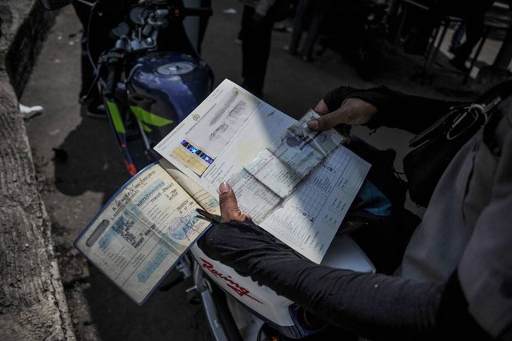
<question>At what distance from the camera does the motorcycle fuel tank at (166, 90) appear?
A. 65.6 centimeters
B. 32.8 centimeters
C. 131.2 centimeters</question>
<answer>C. 131.2 centimeters</answer>
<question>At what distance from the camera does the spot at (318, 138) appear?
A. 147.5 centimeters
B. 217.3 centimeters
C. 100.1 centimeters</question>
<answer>C. 100.1 centimeters</answer>
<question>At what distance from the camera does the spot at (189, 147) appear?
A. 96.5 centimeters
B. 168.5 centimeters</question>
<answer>A. 96.5 centimeters</answer>
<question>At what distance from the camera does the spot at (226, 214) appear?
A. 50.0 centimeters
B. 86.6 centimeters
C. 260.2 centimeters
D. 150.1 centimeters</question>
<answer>B. 86.6 centimeters</answer>
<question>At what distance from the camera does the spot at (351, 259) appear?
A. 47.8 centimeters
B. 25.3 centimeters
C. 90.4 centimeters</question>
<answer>C. 90.4 centimeters</answer>
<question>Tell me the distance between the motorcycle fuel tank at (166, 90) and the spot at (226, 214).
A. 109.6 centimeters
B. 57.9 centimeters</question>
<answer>B. 57.9 centimeters</answer>
